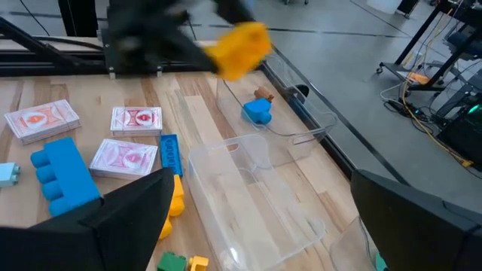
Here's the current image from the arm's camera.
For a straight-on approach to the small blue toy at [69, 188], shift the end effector 24.9 centimeters left and 13.1 centimeters down.
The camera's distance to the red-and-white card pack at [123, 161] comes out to 40.5 centimeters.
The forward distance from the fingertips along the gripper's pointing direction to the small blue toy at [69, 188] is 19.5 centimeters.
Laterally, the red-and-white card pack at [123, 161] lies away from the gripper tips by 20.6 centimeters left.
